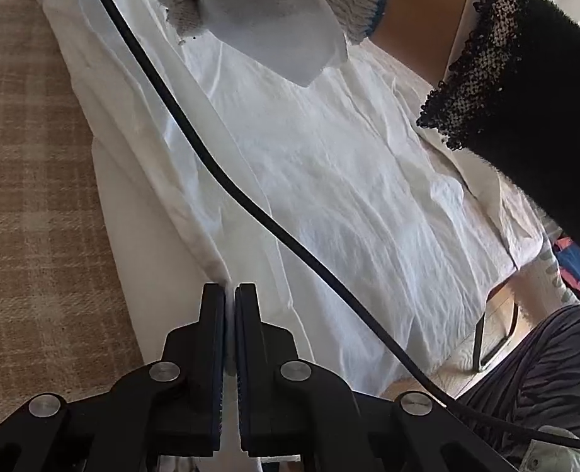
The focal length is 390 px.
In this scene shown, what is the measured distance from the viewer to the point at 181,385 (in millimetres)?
73

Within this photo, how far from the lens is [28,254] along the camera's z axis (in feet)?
0.446

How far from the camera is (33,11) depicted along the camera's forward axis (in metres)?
0.204

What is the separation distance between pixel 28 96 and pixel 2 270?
0.108 metres

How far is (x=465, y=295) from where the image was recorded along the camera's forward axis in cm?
34.2

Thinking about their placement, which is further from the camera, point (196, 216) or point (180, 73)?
point (180, 73)

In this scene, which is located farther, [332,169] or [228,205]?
[332,169]

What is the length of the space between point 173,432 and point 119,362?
89mm

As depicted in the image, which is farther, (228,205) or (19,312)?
(228,205)

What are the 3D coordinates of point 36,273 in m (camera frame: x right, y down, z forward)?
(-0.103, 0.018, 0.135)

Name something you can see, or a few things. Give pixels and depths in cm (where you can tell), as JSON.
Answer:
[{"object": "white garment", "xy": [337, 179], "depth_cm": 29.3}, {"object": "black cable", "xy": [237, 191]}]

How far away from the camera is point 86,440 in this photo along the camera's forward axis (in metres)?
0.060

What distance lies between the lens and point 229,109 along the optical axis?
260 mm

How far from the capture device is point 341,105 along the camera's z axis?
377 millimetres

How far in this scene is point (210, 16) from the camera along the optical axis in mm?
137

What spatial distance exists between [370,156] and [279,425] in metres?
0.315

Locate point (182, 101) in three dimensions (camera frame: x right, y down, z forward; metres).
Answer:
(-0.059, -0.075, 0.200)

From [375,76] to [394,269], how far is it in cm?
31.4
